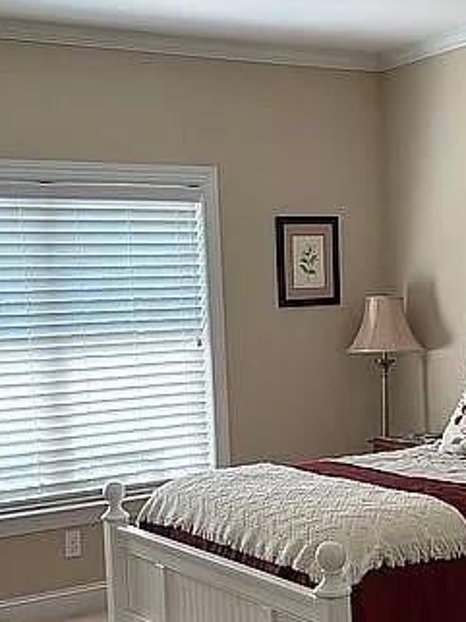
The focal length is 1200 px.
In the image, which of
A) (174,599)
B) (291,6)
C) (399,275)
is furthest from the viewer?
(399,275)

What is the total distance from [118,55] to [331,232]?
1.47 m

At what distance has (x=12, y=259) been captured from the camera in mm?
5496

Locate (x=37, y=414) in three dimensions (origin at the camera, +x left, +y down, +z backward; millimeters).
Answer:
(900, 481, -5578)

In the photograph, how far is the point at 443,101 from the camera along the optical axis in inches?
242

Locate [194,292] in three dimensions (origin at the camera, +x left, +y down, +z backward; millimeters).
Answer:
(190, -88, -6011)

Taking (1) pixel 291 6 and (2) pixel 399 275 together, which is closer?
(1) pixel 291 6

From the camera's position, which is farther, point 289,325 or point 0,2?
point 289,325

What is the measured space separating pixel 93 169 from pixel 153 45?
26.4 inches

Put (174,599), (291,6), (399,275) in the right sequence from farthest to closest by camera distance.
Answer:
(399,275) > (291,6) > (174,599)

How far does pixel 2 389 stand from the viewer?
18.0 ft

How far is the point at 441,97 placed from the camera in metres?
6.17

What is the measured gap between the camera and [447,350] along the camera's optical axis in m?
6.16

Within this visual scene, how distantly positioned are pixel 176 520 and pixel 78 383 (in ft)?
4.71

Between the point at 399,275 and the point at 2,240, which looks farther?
the point at 399,275

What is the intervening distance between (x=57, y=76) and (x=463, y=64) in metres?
1.99

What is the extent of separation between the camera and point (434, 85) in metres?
6.22

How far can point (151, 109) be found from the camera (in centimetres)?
583

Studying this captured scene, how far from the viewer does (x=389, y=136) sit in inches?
258

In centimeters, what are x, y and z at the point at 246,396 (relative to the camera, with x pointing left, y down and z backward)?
(-7, 44, -614)

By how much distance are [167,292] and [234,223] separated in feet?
1.65

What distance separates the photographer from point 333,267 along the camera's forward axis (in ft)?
21.0

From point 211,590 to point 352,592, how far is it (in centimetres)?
76
